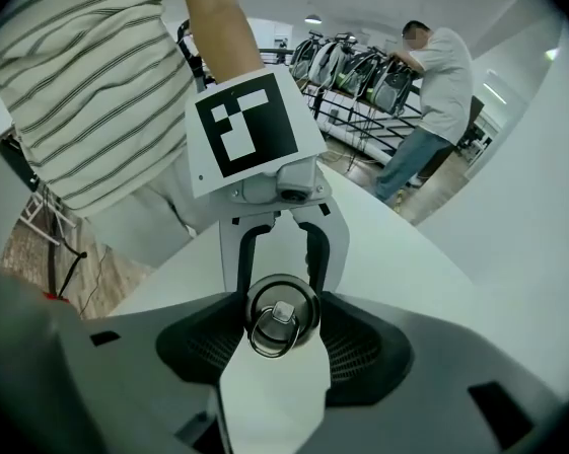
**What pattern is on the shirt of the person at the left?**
The shirt has dark stripes on a light background.

**point column 322, row 222 vs point column 289, row 145, which is further away**
Point column 322, row 222

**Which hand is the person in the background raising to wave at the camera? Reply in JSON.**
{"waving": false, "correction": "The person in the background isn't waving; they are reaching toward the backpacks on the rack."}

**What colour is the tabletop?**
The tabletop is white.

**What's the range from the camera to the spot near column 281, row 317? Answer in inches. Roughly is fine.**
3 inches

